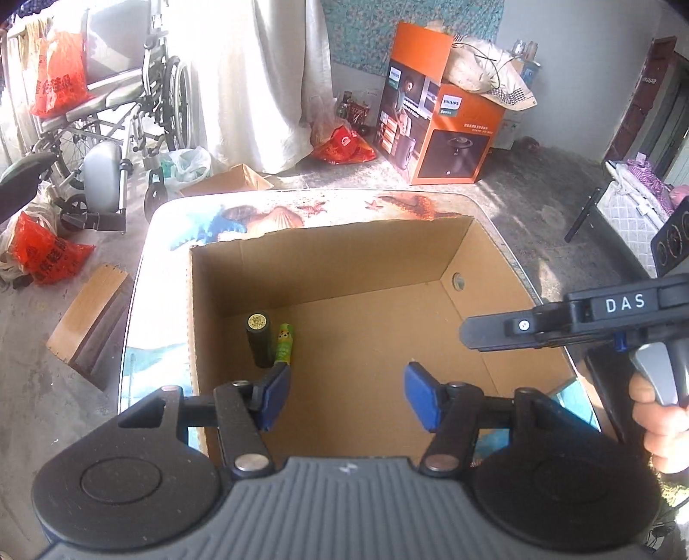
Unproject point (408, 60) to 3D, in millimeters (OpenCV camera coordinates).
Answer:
(277, -1056, 1169)

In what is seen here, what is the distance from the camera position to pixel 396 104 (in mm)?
1360

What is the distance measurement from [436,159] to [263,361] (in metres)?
1.35

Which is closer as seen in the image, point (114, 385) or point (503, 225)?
point (114, 385)

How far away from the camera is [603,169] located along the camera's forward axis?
8.113 ft

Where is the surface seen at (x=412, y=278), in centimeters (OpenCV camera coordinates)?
(8.6, -1.9, 41.5)

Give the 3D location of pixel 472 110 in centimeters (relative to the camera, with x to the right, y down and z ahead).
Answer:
(55.3, -80.6, 117.6)

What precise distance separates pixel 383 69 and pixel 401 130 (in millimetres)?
599

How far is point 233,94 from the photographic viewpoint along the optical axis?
975 mm

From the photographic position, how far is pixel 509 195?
159.8 centimetres

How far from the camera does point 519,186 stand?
1.70 meters

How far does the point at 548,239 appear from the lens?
1.41 m

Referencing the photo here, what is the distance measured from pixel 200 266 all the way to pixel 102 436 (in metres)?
0.24

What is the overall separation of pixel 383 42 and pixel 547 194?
1.39 metres

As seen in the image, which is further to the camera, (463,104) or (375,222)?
(463,104)

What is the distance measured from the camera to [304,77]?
3.581 feet

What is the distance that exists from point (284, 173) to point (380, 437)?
1.31m

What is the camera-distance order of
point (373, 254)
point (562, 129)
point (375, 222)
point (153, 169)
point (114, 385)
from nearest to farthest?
point (375, 222)
point (373, 254)
point (114, 385)
point (153, 169)
point (562, 129)

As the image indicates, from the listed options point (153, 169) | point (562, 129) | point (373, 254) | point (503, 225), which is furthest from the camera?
point (562, 129)

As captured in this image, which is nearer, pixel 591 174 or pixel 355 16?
pixel 355 16

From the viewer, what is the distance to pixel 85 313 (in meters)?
0.62

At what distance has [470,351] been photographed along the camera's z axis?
371 millimetres

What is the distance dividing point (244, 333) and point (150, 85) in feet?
3.55
